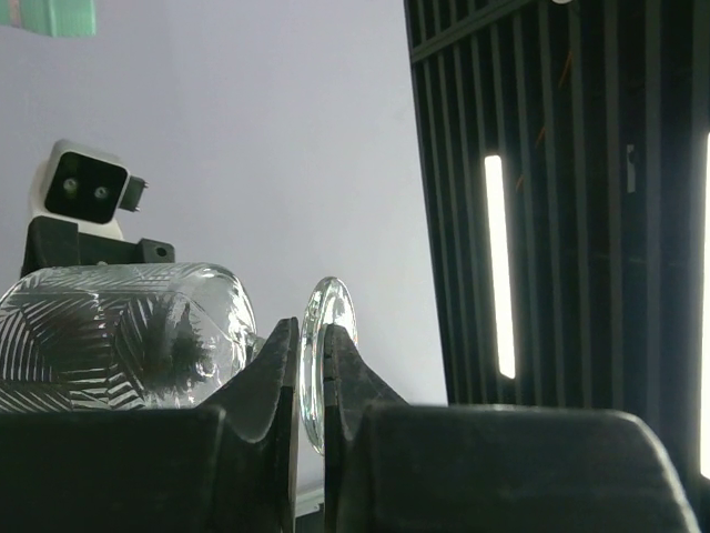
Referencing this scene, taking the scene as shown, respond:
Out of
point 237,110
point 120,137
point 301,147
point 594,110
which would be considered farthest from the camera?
point 594,110

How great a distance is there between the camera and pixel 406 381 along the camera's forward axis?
100.7 centimetres

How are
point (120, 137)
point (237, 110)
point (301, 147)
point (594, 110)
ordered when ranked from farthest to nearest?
point (594, 110) → point (301, 147) → point (237, 110) → point (120, 137)

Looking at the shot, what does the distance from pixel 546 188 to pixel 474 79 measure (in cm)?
68.7

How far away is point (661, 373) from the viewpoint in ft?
5.965

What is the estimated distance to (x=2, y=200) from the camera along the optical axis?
0.673 m

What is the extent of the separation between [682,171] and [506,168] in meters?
0.779

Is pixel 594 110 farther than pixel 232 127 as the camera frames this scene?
Yes

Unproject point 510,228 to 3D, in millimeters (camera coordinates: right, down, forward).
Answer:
(763, -190, 2438)

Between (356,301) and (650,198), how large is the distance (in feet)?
4.308

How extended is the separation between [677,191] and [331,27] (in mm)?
1435

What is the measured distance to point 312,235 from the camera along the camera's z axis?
34.58 inches

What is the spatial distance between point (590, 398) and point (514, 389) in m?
0.530

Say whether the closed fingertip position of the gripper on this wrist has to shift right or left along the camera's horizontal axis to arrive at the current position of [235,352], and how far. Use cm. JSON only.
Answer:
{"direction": "left", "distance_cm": 2.5}

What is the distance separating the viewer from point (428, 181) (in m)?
2.984

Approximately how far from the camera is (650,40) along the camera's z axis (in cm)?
163.6

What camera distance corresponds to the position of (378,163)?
2.996 ft

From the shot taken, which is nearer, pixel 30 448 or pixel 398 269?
pixel 30 448

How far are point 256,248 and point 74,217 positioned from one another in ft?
1.833

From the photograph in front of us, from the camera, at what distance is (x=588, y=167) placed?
1.939 metres

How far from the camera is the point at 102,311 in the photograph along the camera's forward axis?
142 mm

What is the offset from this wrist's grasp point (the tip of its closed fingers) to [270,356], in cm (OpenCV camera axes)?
(-0.3, 0.1, -4.4)

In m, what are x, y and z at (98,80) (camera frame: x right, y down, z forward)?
(-0.396, -0.286, 0.703)

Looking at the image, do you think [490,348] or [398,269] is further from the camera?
[490,348]

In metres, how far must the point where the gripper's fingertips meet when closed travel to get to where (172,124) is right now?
0.714

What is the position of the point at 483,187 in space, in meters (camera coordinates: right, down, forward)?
(0.666, -0.418, 2.581)

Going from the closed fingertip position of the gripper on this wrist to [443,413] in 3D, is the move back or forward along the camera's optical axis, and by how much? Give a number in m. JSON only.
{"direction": "back", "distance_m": 0.114}
